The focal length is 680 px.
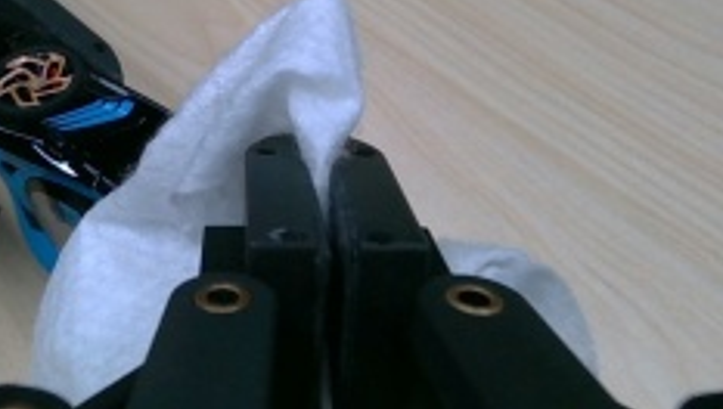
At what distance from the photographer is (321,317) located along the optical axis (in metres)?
0.076

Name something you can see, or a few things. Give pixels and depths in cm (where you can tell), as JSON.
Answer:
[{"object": "car", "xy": [57, 131], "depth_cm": 12.7}, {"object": "wipe", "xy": [237, 156]}]

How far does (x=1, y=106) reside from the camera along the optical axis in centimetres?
13.0

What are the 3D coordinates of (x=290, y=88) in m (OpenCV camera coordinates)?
(-0.010, -0.017, 0.097)

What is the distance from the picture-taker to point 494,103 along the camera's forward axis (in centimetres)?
22.9

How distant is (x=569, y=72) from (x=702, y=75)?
0.044 m

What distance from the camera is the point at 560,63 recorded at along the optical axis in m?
0.243

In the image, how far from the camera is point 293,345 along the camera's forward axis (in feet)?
0.249

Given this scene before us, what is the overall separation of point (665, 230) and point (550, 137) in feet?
0.135

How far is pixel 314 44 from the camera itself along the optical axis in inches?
3.80

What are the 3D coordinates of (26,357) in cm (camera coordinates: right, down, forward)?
(-8.4, 3.9, 16.3)

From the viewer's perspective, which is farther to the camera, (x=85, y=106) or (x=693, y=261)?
(x=693, y=261)

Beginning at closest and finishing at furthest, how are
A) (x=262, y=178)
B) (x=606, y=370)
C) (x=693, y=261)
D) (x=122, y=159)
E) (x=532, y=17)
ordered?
1. (x=262, y=178)
2. (x=122, y=159)
3. (x=606, y=370)
4. (x=693, y=261)
5. (x=532, y=17)

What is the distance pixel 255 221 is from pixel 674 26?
0.754 feet

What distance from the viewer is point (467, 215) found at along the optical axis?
20.2 cm

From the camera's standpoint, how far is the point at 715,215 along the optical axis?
21.1cm

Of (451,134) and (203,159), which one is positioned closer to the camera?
(203,159)
